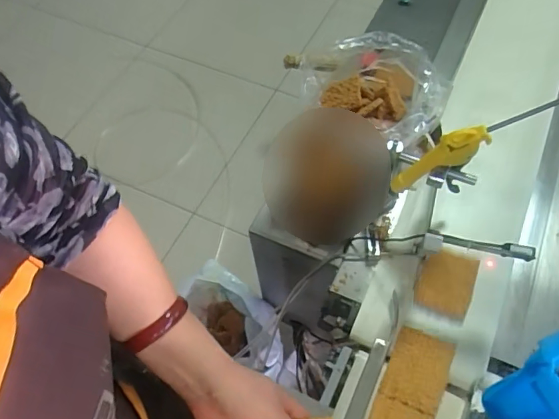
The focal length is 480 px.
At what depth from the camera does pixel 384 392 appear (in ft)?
1.85

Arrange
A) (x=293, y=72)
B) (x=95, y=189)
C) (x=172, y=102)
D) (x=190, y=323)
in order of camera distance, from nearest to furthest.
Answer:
(x=95, y=189) → (x=190, y=323) → (x=293, y=72) → (x=172, y=102)

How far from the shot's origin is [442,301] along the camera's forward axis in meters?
0.64

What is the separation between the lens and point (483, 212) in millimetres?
738

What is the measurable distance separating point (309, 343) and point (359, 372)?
0.52 m

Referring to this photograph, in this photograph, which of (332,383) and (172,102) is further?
(172,102)

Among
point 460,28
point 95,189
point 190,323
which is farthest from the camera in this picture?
point 460,28

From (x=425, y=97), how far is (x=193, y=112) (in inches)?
44.52

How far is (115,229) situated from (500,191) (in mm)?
587

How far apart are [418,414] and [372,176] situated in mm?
328

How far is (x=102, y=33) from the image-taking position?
5.755 ft

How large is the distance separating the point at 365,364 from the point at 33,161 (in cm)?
42.5

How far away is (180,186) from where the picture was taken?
5.959 ft

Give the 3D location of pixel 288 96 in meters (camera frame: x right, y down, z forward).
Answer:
(0.031, -0.389, 1.668)

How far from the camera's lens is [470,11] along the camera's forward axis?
3.141 ft

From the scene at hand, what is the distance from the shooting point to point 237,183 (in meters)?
1.46

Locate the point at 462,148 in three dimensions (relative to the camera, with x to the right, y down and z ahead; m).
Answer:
(0.217, -0.072, 0.574)

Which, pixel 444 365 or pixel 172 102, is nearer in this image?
pixel 444 365

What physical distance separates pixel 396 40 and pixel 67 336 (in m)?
0.60

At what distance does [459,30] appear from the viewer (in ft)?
2.97

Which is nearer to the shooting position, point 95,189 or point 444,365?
point 95,189

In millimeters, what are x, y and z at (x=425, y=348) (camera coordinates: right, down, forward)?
(178, 169, 590)

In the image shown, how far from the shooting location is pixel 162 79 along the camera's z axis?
1700 millimetres
